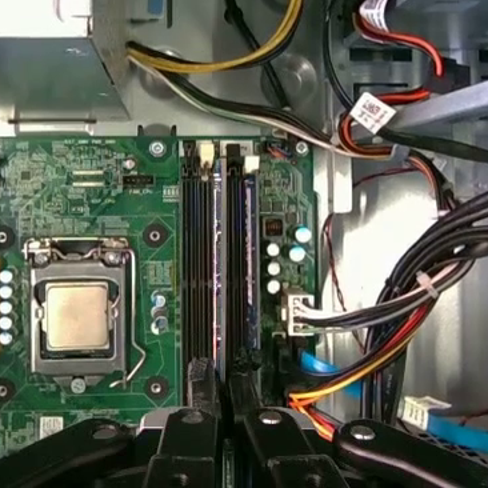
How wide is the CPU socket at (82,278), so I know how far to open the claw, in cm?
4.8
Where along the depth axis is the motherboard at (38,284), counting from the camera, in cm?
25.5
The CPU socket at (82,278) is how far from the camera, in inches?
10.1
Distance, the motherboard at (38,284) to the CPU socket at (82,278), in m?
0.021
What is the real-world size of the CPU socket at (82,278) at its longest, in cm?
7.1
